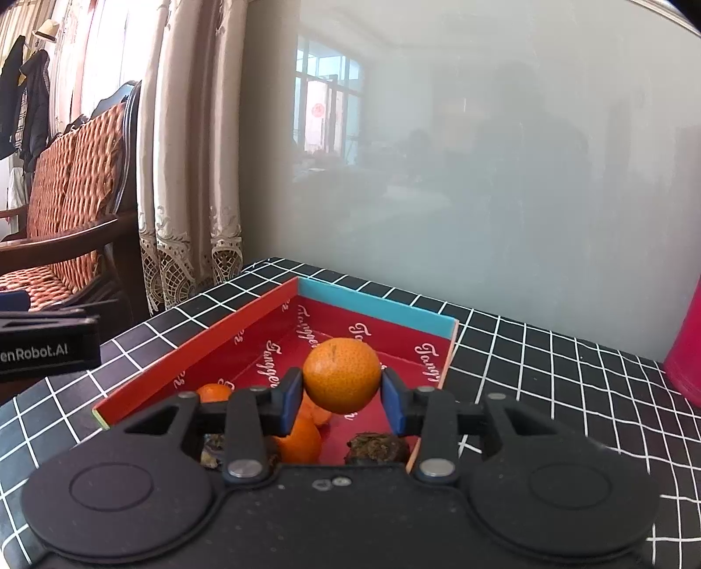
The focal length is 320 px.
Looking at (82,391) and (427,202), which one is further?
(427,202)

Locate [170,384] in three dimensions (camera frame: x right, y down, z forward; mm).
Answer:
(-121, 61, 201)

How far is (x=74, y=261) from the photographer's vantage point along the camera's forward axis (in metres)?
0.67

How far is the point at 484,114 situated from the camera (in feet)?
1.18

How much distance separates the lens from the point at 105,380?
0.24 m

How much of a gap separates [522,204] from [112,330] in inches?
31.86

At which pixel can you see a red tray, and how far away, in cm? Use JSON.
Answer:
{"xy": [228, 337], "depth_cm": 25.4}

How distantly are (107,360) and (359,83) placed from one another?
0.50m

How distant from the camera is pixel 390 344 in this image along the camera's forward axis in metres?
0.31

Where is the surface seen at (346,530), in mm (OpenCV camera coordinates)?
(1, 37, 42)

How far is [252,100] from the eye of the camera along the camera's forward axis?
51.9cm

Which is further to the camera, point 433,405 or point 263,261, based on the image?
point 263,261

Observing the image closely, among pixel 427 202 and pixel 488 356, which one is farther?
pixel 427 202

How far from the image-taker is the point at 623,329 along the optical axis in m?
0.35

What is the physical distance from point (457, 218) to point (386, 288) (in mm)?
144

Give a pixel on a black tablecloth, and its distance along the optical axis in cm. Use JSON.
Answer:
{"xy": [548, 372], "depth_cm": 29.9}

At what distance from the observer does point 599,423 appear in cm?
22.4

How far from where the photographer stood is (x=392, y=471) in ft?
0.19

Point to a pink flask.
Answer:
(686, 350)

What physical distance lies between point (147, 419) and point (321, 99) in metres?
0.53
